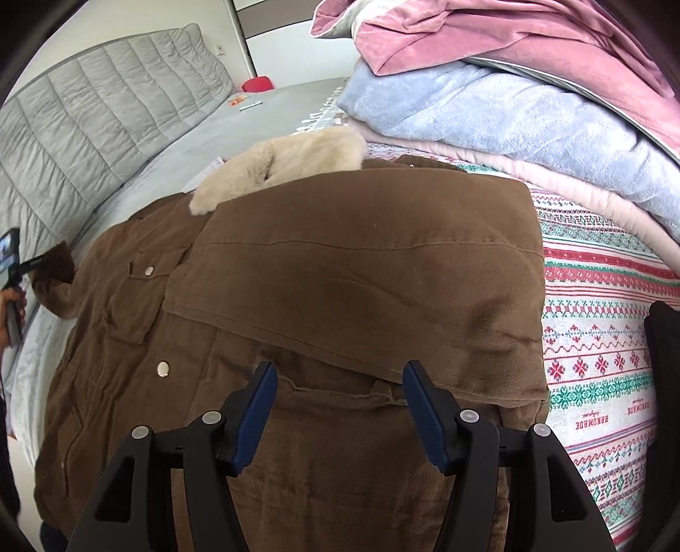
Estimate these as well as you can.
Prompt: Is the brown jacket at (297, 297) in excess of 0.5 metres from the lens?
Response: no

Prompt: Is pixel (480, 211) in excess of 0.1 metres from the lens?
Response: yes

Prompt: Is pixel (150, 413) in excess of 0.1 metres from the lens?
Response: yes

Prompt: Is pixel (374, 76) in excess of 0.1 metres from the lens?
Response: yes

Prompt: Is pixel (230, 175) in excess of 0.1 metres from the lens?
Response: yes

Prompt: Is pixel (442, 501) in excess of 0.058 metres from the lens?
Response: yes

